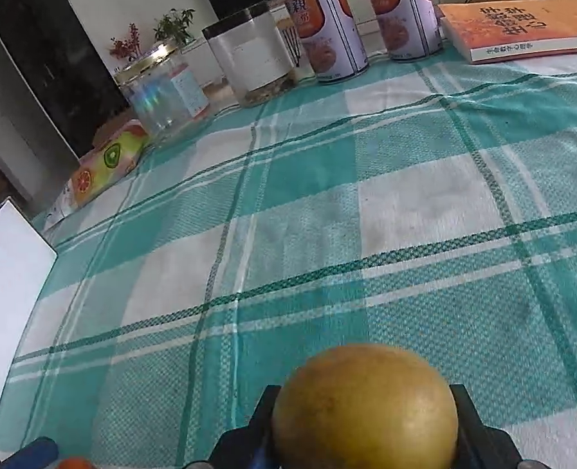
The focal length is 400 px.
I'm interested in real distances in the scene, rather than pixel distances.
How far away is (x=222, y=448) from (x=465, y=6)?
0.502 m

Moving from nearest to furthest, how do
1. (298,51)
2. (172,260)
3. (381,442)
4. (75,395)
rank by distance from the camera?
(381,442)
(75,395)
(172,260)
(298,51)

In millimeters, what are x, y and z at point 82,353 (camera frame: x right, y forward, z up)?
(-162, 265, -82)

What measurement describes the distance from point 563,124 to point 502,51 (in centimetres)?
13.8

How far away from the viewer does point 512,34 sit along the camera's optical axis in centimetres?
30.9

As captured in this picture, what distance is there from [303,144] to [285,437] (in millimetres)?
275

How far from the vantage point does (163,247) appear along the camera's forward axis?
0.310 meters

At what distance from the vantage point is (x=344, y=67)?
408 mm

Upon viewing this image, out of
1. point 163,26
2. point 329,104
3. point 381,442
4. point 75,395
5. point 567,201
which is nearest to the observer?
point 381,442

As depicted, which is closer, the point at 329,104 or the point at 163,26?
the point at 329,104

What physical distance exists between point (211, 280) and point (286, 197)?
0.078 metres

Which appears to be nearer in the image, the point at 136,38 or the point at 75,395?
the point at 75,395

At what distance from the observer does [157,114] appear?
481 millimetres

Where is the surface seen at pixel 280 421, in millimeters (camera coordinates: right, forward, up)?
(-3, 90, -45)

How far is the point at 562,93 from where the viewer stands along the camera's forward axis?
0.242 m

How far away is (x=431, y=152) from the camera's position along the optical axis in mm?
249

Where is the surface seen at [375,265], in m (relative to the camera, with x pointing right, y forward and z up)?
(0.044, 0.196, -0.015)

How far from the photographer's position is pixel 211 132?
45.7 centimetres

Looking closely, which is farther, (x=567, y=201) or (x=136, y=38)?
(x=136, y=38)

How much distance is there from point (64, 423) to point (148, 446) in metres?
0.095

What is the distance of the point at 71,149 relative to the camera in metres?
3.145

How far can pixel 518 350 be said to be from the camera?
0.430 ft

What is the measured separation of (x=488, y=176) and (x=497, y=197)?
0.068ft
